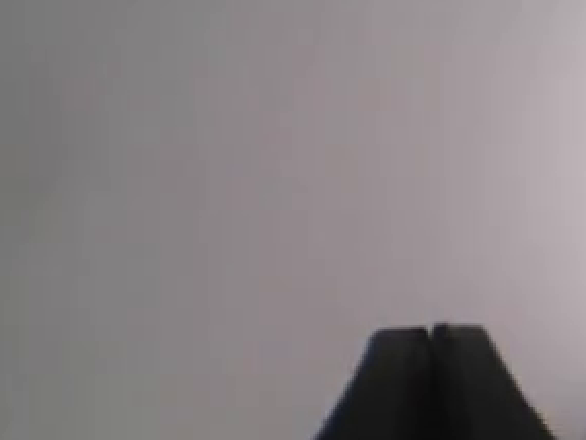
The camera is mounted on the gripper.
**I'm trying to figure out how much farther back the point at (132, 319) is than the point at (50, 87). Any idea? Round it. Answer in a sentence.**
From the viewpoint, the point at (132, 319) is farther than the point at (50, 87) by approximately 15 centimetres.

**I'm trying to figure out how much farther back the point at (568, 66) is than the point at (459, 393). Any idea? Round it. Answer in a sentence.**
From the viewpoint, the point at (568, 66) is farther than the point at (459, 393) by approximately 95 centimetres.

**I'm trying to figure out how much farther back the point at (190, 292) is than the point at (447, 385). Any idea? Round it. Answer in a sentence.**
From the viewpoint, the point at (190, 292) is farther than the point at (447, 385) by approximately 81 centimetres.

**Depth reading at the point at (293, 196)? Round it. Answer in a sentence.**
The point at (293, 196) appears at a camera distance of 92 centimetres.

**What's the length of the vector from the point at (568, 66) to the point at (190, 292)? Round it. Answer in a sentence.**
Going straight from the point at (568, 66) to the point at (190, 292) covers 47 centimetres.

